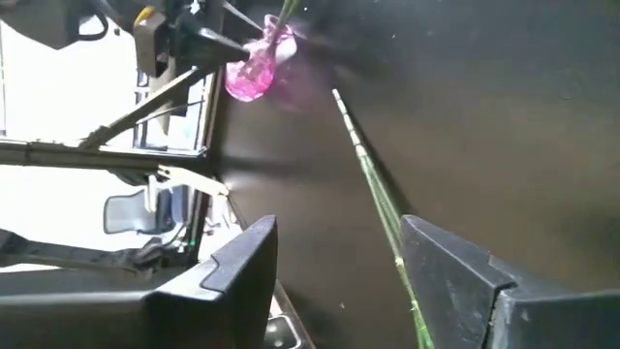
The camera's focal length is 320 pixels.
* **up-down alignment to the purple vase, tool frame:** 1.4 inches up
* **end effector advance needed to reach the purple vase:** 12.7 inches
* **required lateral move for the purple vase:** Left
